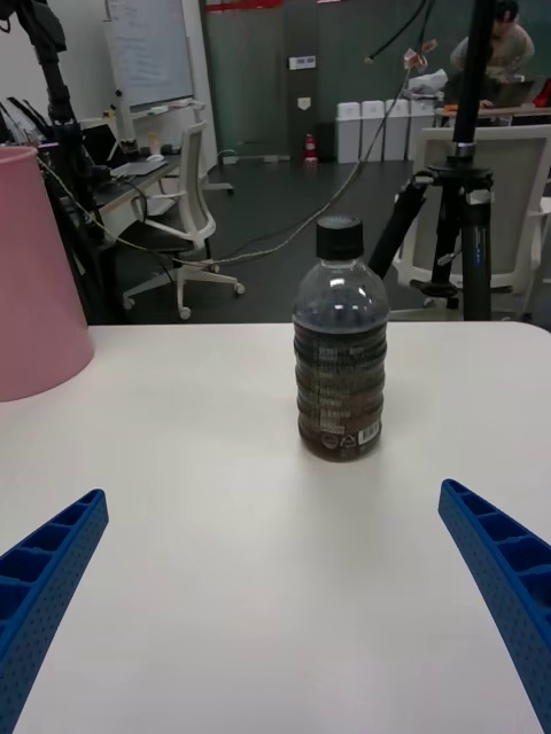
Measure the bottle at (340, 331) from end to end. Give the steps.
Actual size ≈ 18.3 cm
Edge pixels: (340, 216), (340, 460)
Size in pixels = 460 − 216 = 244 px
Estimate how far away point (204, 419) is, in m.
0.415
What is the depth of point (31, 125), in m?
2.309
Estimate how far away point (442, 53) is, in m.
5.207
